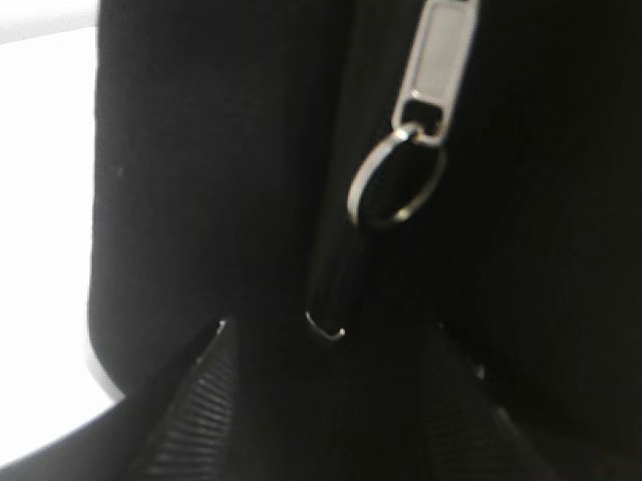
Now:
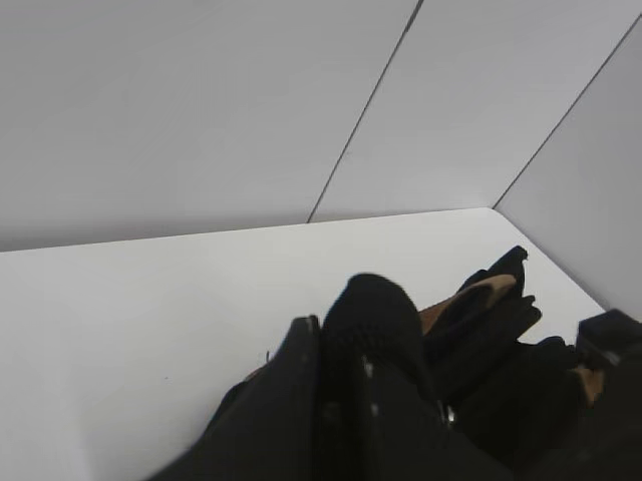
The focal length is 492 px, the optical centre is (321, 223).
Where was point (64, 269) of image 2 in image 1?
out of view
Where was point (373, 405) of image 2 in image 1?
on the gripper
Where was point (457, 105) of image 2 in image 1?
out of view
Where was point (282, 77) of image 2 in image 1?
out of view
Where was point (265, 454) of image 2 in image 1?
on the gripper
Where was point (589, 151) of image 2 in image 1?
out of view
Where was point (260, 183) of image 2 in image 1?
out of view
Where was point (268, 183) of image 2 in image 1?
out of view
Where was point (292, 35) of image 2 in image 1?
out of view
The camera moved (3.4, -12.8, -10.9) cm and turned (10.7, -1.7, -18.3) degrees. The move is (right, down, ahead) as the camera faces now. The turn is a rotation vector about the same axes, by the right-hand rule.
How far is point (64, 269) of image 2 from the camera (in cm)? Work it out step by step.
Same point in image 1: out of view, so can't triangulate
Estimated depth ~ 39.8 cm
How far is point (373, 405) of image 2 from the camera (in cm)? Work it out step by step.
Same point in image 1: it moves with the camera, so can't triangulate
Estimated depth ~ 8.0 cm
